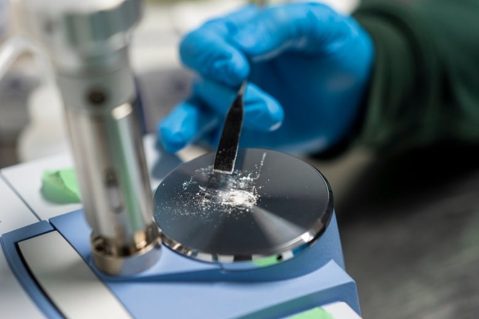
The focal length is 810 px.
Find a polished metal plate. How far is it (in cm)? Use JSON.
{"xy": [244, 207], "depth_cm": 27.3}
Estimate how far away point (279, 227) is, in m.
0.267
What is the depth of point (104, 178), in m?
0.244
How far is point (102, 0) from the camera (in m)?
0.219
